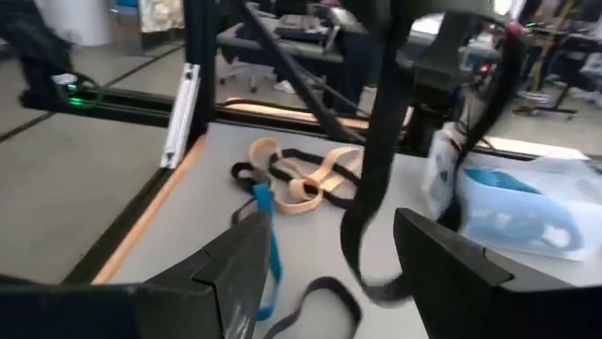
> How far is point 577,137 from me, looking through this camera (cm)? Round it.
336cm
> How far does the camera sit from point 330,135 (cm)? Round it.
49cm
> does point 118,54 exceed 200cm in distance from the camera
yes
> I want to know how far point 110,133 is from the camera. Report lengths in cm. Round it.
205cm
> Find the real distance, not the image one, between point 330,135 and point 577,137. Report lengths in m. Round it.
4.12m
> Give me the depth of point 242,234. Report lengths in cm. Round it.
8cm
